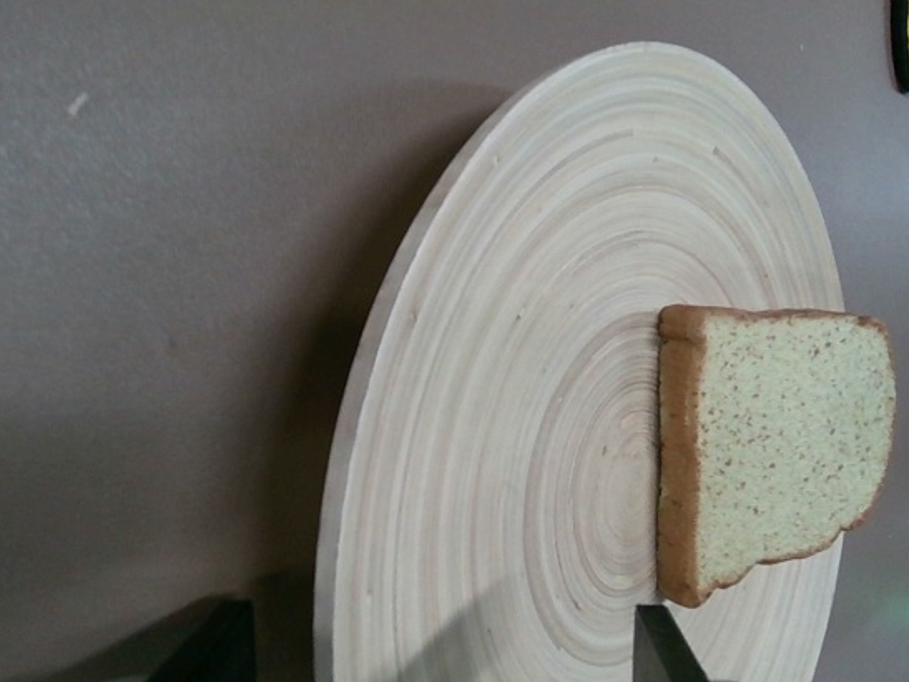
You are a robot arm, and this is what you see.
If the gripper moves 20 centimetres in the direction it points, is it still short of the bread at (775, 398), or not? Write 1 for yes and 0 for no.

0

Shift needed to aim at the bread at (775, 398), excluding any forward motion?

12.8 centimetres right and 4.3 centimetres up.

